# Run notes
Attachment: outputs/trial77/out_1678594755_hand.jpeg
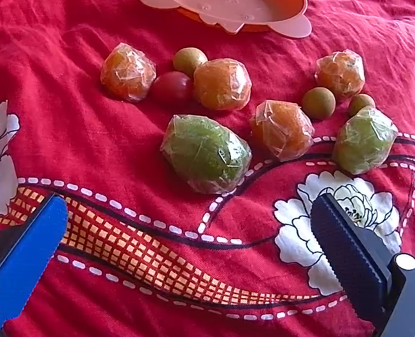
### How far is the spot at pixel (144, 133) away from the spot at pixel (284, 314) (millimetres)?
142

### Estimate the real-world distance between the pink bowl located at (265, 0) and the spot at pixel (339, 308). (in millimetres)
298

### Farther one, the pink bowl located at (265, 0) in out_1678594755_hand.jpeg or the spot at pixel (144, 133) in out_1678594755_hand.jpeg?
pink bowl located at (265, 0) in out_1678594755_hand.jpeg

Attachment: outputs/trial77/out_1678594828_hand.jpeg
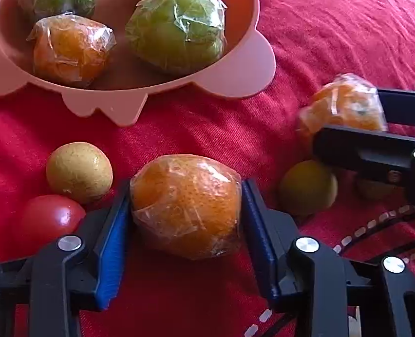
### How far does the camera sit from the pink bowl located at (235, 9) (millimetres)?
152

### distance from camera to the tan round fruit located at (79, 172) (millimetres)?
106

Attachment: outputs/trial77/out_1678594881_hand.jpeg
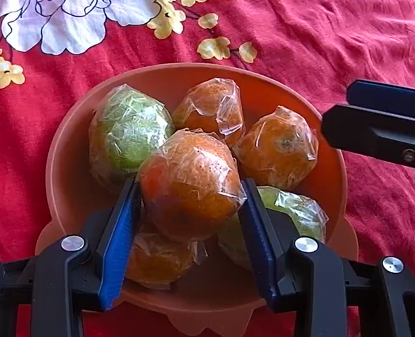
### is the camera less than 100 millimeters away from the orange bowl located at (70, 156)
no

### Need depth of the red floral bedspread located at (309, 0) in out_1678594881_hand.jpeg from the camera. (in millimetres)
233

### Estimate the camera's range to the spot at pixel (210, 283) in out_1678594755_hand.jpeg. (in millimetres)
155

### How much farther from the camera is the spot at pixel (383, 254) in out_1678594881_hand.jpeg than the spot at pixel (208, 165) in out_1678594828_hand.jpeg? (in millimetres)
52

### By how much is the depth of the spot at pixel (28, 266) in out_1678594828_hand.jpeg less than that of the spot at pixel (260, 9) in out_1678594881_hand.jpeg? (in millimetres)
141

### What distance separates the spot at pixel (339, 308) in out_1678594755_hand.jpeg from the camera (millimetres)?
162

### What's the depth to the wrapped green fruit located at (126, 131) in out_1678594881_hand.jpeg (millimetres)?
130

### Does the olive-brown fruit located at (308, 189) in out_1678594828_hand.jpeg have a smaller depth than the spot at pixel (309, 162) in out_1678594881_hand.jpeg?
yes

